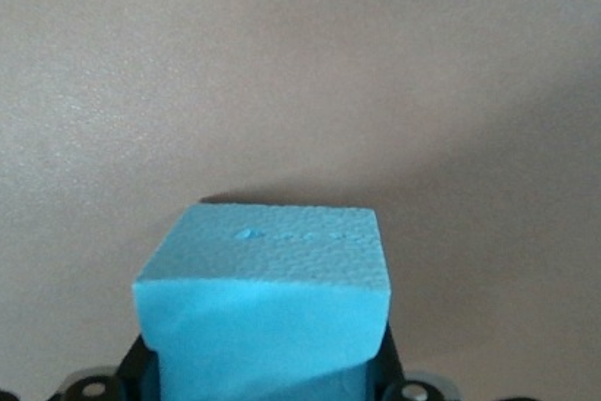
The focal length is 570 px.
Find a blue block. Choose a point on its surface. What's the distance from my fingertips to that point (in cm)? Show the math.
Where the fingertips would meet: at (268, 359), depth ≈ 16.4 cm
Blue block: at (262, 300), depth ≈ 12.7 cm
Ahead = object depth - fingertip depth = 12.7 - 16.4 = -3.7 cm
Right of the fingertips ≈ 0.1 cm
Down from the fingertips ≈ -2.8 cm
Straight-line distance = √(ahead² + right² + down²) = √((-3.7)² + 0.1² + (-2.8)²) = 4.6 cm
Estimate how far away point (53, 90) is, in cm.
18.2
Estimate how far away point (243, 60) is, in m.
0.178
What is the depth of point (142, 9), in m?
0.176
